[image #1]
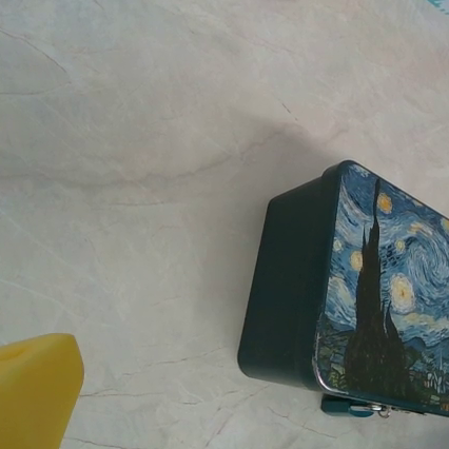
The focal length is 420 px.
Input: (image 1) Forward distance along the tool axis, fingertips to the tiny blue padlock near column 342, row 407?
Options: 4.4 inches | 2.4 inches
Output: 4.4 inches
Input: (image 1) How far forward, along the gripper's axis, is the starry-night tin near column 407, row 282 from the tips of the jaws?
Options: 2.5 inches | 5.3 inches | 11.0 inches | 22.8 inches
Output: 5.3 inches
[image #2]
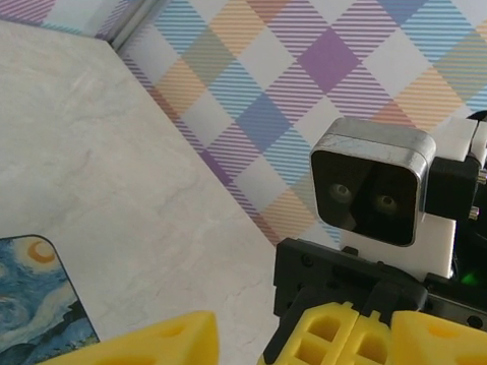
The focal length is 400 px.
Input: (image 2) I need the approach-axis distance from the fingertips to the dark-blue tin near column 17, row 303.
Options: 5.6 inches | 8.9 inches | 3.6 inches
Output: 5.6 inches
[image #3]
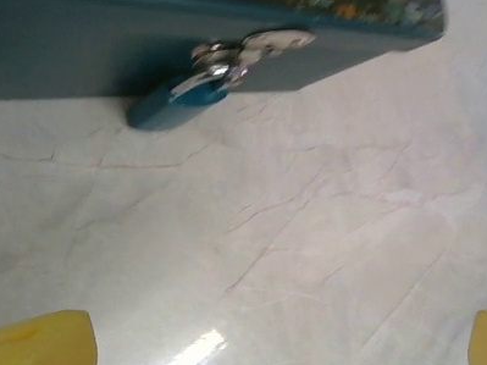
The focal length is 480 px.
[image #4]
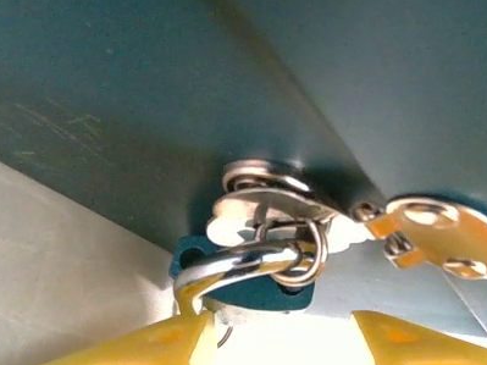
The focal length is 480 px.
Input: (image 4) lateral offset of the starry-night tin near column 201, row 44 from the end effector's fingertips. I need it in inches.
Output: Left: 0.3 inches
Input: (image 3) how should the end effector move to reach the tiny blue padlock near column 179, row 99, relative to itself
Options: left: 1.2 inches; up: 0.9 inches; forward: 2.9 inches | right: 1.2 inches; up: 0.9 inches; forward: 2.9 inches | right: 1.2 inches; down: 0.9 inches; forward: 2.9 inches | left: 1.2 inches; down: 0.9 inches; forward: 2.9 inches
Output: left: 1.2 inches; up: 0.9 inches; forward: 2.9 inches
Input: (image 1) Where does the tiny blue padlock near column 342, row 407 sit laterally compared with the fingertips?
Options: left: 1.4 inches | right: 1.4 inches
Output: right: 1.4 inches
